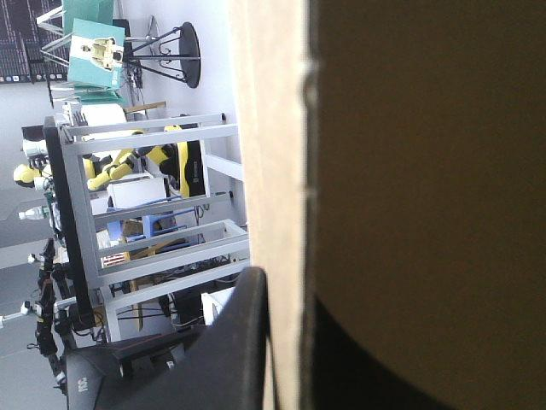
What is the Euclidean distance between the spot at pixel (24, 198) and the spot at pixel (174, 259)? (in m) A rough figure will do. Number only.
3.0
So how far is the spot at pixel (20, 62) from the spot at pixel (175, 259)? (in m) A rough figure will do. Number only.
3.5
how far away is the spot at pixel (24, 198) from the camera in this shot
(in m) A rough figure will do. Number only.
4.2
Need depth of the spot at pixel (20, 62) from the camera. (in m) A rough figure will do. Number only.
4.3
So how far away from us is the spot at pixel (24, 230) in this picture? (in m) A rough figure will do. Number only.
4.2
Checking: how far is the spot at pixel (17, 24) from my camera right now? (in m) A rough figure will do. Number only.
4.2
Compute the depth of the spot at pixel (174, 259) in camera coordinates. (in m) A rough figure will do. Number only.
1.9
